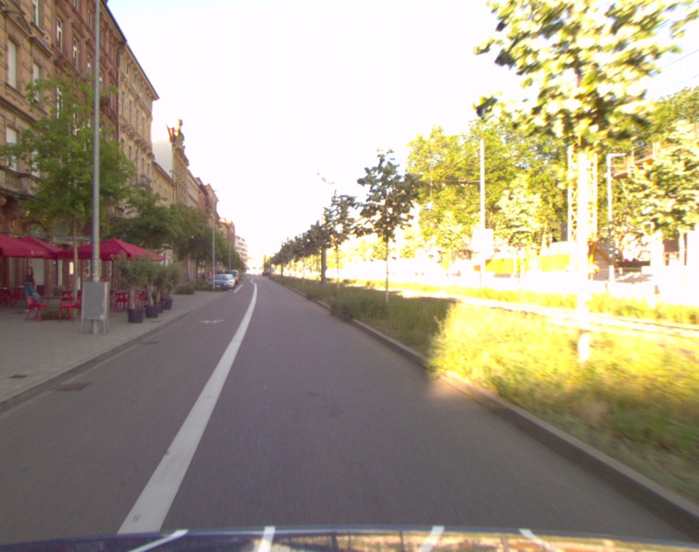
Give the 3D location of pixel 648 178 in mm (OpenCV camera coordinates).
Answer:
(9799, -3277, 18809)

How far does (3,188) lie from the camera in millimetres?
17207

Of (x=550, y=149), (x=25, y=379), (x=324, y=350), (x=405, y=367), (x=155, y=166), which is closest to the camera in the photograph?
(x=25, y=379)

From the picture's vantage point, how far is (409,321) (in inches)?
489

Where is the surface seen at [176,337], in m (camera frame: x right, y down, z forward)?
(-4.79, 1.67, 12.87)

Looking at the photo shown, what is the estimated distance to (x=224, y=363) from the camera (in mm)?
9090

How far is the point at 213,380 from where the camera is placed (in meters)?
7.70

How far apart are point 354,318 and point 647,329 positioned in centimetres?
827

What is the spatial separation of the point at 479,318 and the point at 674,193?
1085 cm

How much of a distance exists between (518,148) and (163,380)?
69.0 meters

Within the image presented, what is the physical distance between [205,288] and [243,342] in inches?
1174

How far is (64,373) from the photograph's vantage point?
7.55 meters

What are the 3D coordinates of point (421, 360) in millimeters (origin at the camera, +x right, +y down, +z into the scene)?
(1074, 1422, 8607)

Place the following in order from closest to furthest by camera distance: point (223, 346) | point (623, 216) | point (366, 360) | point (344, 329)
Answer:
1. point (366, 360)
2. point (223, 346)
3. point (344, 329)
4. point (623, 216)

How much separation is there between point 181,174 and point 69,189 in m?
52.2

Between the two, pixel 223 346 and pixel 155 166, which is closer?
pixel 223 346

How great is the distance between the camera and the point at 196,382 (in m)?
7.45

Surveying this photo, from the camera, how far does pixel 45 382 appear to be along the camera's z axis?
684 cm

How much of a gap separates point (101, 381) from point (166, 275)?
32.5ft

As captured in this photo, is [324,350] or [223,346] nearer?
[324,350]

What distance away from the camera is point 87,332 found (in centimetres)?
1223

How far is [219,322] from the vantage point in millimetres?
16351

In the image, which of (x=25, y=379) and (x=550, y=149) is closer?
(x=25, y=379)
